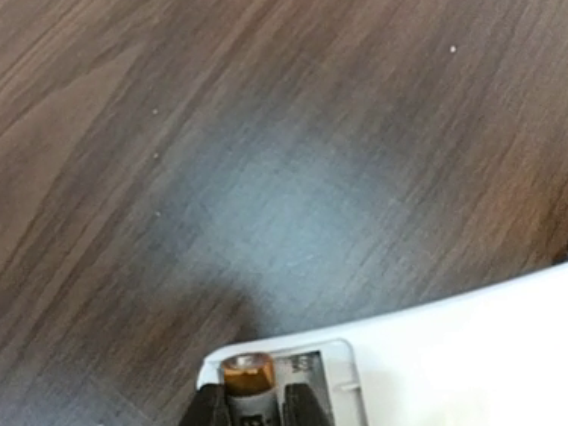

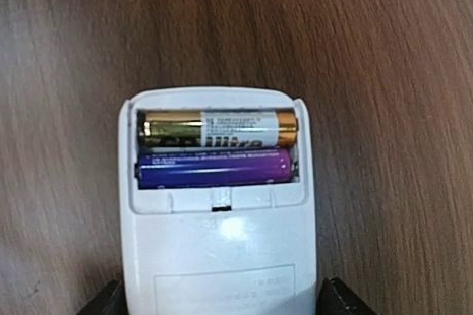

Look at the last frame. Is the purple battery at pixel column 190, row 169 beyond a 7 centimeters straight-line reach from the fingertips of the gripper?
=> no
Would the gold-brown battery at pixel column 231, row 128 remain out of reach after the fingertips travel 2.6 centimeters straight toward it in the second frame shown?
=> yes
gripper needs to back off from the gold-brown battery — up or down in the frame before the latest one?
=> down
